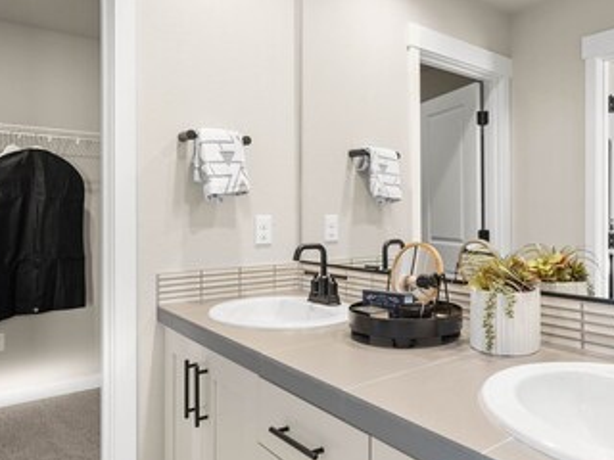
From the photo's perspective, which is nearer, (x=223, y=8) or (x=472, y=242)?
(x=472, y=242)

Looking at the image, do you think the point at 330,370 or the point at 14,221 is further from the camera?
the point at 14,221

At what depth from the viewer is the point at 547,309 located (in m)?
1.21

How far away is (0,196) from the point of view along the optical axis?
3513 mm

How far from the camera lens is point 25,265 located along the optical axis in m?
3.56

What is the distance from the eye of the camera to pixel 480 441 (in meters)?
0.72

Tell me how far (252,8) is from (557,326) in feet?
5.37

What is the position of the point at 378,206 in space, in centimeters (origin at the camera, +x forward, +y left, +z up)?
(186, -27, 9)

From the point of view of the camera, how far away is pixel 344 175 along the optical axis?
2.01 metres

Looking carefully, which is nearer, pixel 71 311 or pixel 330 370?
pixel 330 370

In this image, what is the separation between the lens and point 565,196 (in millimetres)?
1216

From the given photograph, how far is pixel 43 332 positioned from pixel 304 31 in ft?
9.20

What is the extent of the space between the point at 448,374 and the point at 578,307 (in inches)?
15.0

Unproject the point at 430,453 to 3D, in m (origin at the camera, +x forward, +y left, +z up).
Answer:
(0.77, -0.19, -0.33)

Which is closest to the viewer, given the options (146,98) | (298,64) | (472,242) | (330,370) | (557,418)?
(557,418)

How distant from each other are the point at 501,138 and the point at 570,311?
0.50 metres

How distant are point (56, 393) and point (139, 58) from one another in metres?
2.81

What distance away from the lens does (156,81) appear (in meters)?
1.88

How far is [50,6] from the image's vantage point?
3.35m

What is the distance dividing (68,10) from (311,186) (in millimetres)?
2255

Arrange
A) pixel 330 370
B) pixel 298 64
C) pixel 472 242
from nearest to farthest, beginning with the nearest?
pixel 330 370 < pixel 472 242 < pixel 298 64

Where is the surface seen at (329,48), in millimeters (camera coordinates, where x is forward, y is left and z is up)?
(2081, -100, 721)

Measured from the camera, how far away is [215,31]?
2005 millimetres
